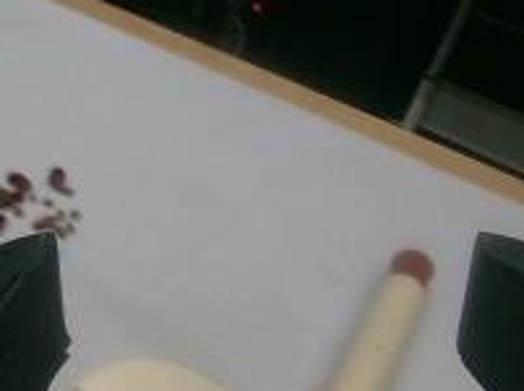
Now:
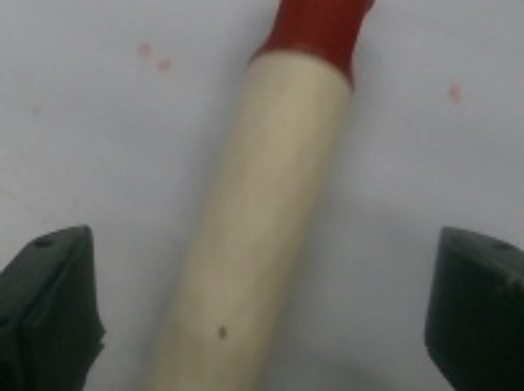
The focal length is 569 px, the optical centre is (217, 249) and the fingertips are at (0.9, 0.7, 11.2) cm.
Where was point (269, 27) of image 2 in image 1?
[389, 268]
